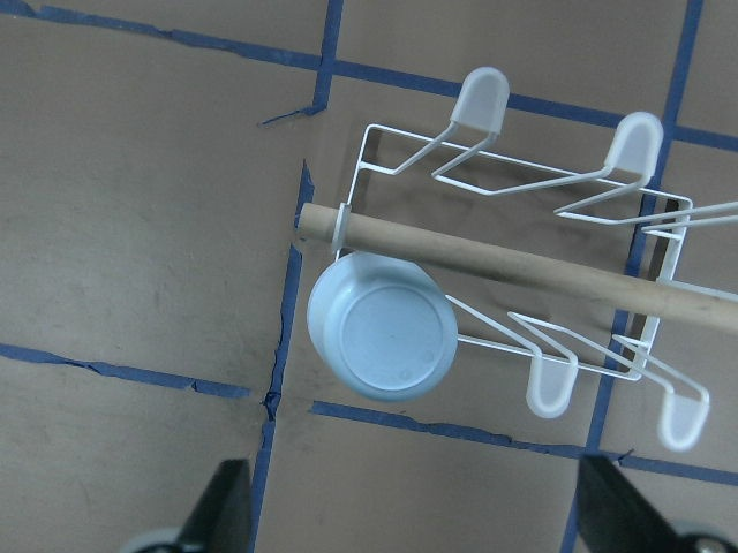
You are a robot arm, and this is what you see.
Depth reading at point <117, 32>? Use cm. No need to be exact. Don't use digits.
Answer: Thirty-six centimetres.
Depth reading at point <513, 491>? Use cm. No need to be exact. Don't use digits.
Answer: Forty centimetres.
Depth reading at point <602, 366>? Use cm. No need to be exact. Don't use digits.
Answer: Thirty-nine centimetres.
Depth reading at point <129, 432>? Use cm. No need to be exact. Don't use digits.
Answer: Thirty-nine centimetres.
